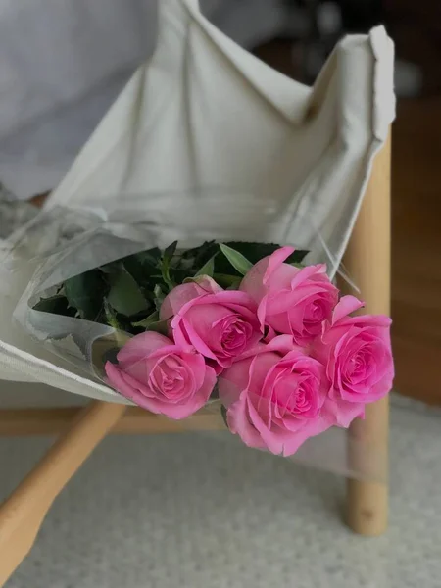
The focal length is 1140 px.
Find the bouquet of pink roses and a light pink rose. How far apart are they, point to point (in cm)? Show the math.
Bouquet of pink roses: pixel (233, 338), depth ≈ 61.1 cm
Light pink rose: pixel (355, 359), depth ≈ 61.2 cm
Difference across the image ≈ 6.6 cm
Depth difference = 61.2 - 61.1 = 0.1 cm
Total distance = √(difference across the image² + depth difference²) = √(6.6² + 0.1²) = 6.6 cm
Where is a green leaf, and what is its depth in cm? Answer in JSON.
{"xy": [264, 251], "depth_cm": 69.8}
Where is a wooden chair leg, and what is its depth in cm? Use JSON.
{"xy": [376, 301], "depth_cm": 76.7}
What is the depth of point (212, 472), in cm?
96.4
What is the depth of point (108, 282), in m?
0.682
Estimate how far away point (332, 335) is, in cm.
61.3
